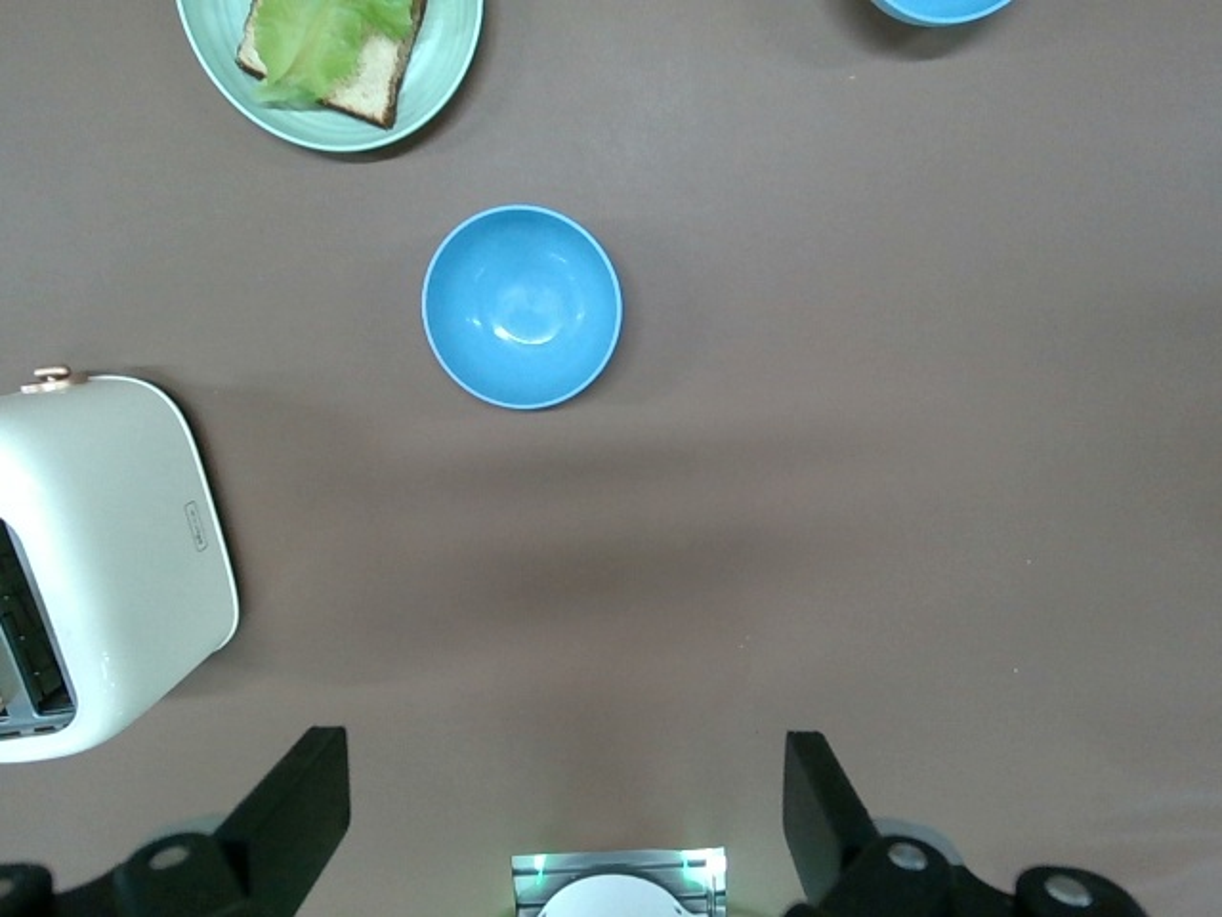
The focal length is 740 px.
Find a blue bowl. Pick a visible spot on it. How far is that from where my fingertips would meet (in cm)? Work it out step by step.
Where the fingertips would meet: pixel (570, 746), depth ≈ 16.4 cm
Blue bowl: pixel (522, 306), depth ≈ 53.6 cm
Forward = object depth - fingertip depth = 53.6 - 16.4 = 37.2 cm
Right of the fingertips ≈ -5.8 cm
Down from the fingertips ≈ -17.8 cm
Straight-line distance = √(forward² + right² + down²) = √(37.2² + (-5.8)² + (-17.8)²) = 41.6 cm
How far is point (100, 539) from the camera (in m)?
0.45
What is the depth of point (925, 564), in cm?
60.1
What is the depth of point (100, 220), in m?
0.54
